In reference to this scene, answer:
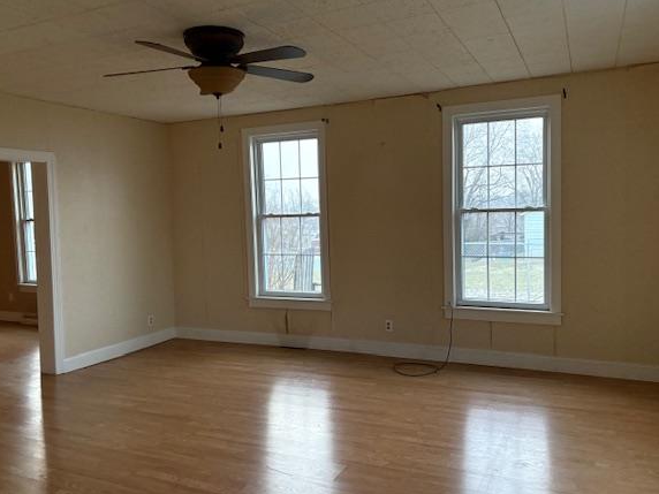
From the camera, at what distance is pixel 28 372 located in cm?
511

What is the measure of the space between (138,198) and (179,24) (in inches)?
129

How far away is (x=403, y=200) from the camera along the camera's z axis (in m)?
5.16

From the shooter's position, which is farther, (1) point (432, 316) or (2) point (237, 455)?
(1) point (432, 316)

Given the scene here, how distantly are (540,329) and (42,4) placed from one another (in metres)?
4.27

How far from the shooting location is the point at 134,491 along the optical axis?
283 cm

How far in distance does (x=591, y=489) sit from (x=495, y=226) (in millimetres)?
2552

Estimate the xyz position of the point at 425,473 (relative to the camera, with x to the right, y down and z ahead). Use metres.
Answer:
(0.51, 1.21, 2.92)

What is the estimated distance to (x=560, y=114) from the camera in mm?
4491

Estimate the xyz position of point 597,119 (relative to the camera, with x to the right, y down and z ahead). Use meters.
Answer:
(2.17, -1.03, 4.39)

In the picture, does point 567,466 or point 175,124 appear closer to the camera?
point 567,466

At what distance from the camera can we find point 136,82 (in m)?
4.28

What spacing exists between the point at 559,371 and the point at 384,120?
2.73m

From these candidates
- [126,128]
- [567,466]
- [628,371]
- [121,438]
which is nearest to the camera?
[567,466]

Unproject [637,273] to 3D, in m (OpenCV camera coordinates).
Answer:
(2.46, 0.21, 4.36)

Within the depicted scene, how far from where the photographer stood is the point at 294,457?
10.4ft

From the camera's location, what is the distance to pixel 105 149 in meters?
5.51

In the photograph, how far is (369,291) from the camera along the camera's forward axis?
541 cm

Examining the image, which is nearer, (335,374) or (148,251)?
(335,374)

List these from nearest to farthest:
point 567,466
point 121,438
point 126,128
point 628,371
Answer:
point 567,466, point 121,438, point 628,371, point 126,128

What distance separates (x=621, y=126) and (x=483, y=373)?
2.31m

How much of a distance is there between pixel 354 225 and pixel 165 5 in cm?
307

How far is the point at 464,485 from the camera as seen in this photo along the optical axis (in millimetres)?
2796
